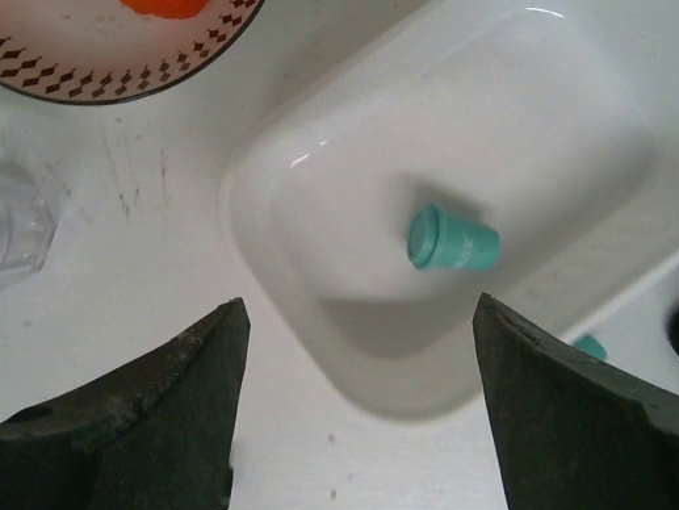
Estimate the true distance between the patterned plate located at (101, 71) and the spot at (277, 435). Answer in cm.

22.5

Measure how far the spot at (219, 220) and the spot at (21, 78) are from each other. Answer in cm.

13.5

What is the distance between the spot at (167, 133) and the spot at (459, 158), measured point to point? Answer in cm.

16.7

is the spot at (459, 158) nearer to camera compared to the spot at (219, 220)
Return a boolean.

False

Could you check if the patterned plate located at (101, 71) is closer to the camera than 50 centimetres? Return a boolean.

True

